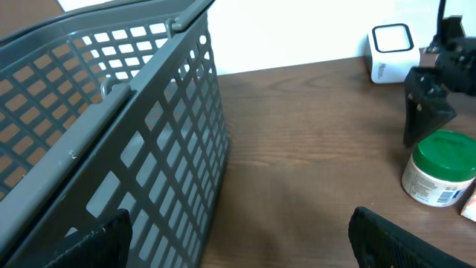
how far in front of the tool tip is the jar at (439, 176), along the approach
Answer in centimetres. 16.5 centimetres
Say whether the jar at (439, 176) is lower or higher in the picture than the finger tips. Higher
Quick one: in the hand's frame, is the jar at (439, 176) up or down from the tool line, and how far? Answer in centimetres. Down: 9.9 centimetres
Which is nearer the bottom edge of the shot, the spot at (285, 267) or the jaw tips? The spot at (285, 267)
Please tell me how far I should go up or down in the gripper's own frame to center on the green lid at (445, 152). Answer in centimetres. Down: 7.4 centimetres
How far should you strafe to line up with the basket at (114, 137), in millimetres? Left: 70 millimetres
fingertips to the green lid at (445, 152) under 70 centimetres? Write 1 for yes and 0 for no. 1
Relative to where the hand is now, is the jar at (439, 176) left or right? Right
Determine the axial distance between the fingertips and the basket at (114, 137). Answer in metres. 0.049 metres
